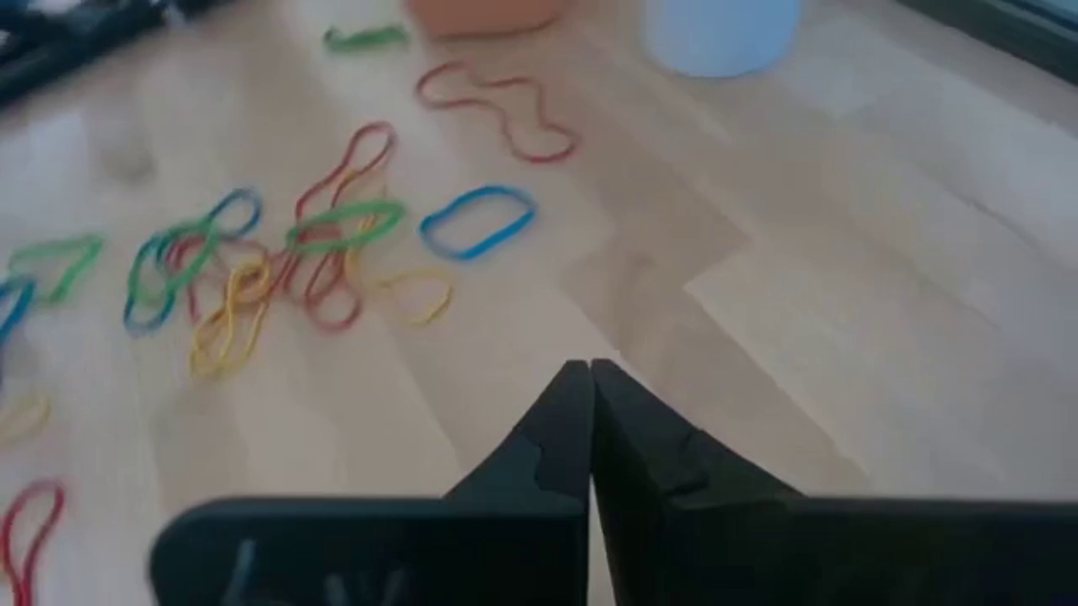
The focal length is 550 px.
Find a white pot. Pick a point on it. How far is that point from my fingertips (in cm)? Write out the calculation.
Where the fingertips would meet: pixel (589, 393), depth ≈ 10.9 cm
White pot: pixel (716, 39), depth ≈ 32.7 cm
Ahead = object depth - fingertip depth = 32.7 - 10.9 = 21.8 cm
Right of the fingertips ≈ 9.8 cm
Down from the fingertips ≈ -17.5 cm
Total distance = sqrt(ahead^2 + right^2 + down^2) = sqrt(21.8^2 + 9.8^2 + (-17.5)^2) = 29.6 cm
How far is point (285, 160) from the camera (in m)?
0.39
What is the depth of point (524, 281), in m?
0.30
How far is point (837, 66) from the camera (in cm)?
33.2
